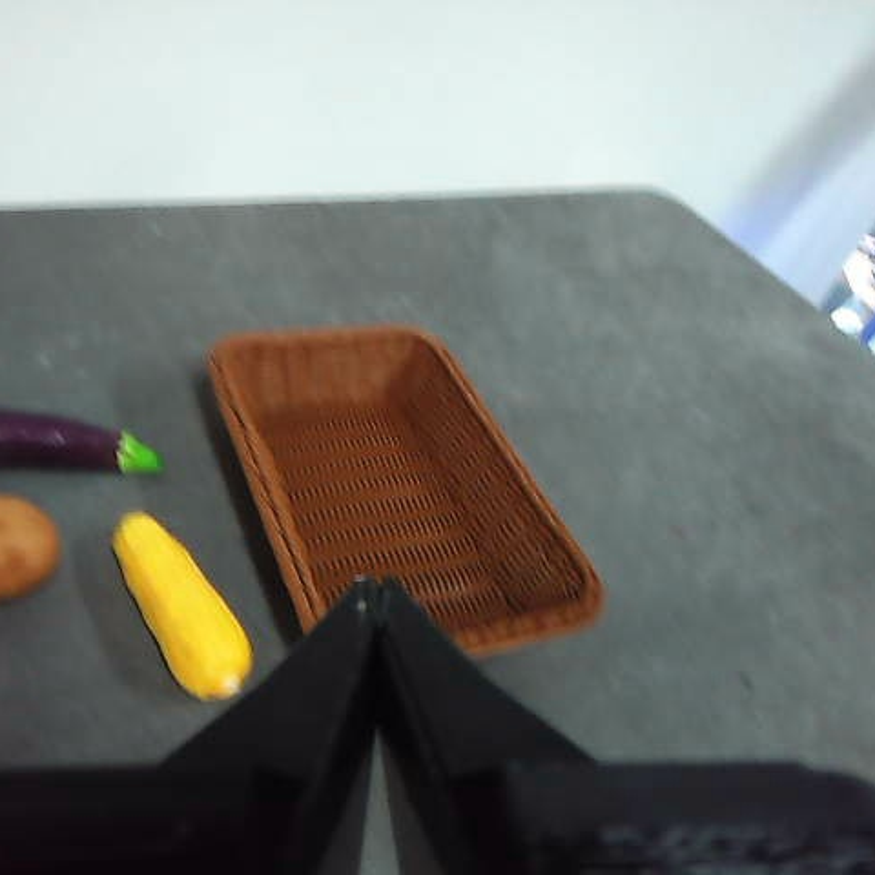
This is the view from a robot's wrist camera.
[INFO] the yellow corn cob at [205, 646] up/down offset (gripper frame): down 19.0 cm
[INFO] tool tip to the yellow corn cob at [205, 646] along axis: 26.6 cm
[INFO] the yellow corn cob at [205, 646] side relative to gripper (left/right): left
